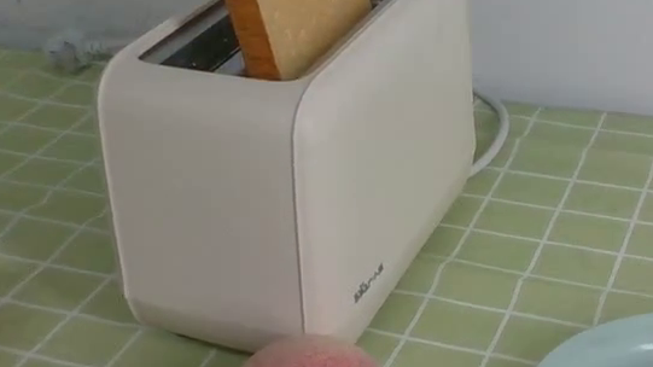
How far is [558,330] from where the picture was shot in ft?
1.953

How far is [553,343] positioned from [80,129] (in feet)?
1.455

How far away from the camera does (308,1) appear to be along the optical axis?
529 mm

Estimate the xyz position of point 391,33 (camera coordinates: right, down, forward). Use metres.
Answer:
(0.033, -0.075, 0.551)

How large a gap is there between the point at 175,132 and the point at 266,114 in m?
0.050

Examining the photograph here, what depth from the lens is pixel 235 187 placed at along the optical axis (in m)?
0.514

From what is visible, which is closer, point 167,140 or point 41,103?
point 167,140

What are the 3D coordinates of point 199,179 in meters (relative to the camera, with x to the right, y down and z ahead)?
(-0.060, -0.002, 0.521)

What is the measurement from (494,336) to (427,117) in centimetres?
12.7

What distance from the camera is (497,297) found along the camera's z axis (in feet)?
2.061

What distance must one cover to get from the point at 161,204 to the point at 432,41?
0.172 meters

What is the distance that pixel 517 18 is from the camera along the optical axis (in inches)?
31.76

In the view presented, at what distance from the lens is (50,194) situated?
2.564ft

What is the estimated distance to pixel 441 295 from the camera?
0.636 m

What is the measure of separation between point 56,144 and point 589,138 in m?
0.402

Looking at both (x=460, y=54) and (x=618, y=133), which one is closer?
(x=460, y=54)

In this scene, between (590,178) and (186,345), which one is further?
(590,178)

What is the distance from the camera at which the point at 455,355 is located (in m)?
0.586

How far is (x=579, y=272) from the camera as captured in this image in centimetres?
64.2

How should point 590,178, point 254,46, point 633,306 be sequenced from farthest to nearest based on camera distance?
point 590,178, point 633,306, point 254,46

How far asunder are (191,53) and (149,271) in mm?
115

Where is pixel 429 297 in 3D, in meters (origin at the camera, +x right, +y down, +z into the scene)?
(0.060, 0.067, 0.635)

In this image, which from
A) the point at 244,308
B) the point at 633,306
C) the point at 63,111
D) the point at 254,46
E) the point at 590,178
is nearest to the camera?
the point at 254,46
